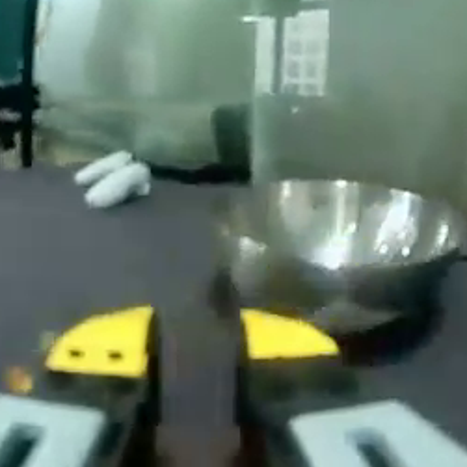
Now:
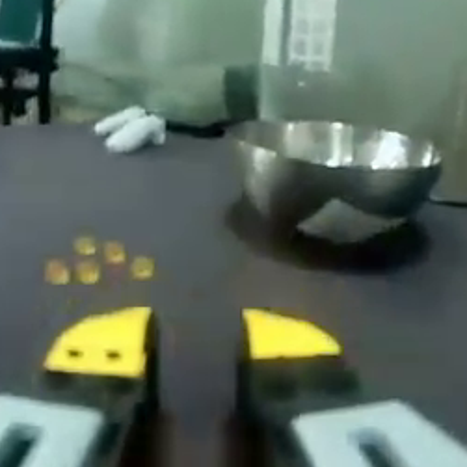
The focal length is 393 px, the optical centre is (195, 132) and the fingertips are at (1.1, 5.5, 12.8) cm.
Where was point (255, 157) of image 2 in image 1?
[242, 246]
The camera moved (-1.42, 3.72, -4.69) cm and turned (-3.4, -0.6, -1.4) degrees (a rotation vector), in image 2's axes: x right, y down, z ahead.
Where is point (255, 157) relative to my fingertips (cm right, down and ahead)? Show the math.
Same point in image 1: (242, 246)
Lens distortion: small
With the camera's turn undone = (242, 246) rotated by (3.4, 0.6, 1.4) degrees = (243, 222)
Shift in y = 222 - 157 = 65 px
Pixels from centre = 222 - 132 = 90 px
Depth = (focal length * move down - pixels from centre * move ahead) / shift = (393 * 3.72 - 90 * (-4.69)) / 65 = (1461.96 - (-422.1)) / 65 = 1884.06 / 65 = 29.0 cm
Right of the camera = (x - centre x) * depth / focal length = (255 - 195) * 29.0 / 393 = 4.4 cm
Down from the camera = (y - centre y) * depth / focal length = (157 - 132) * 29.0 / 393 = 1.8 cm
Offset = (right, down, depth) - fingertips = (4.4, 1.8, 29.0) - (1.1, 5.5, 12.8) = (3.3, -3.7, 16.2) cm
Would closing now pinch that exact spot? no
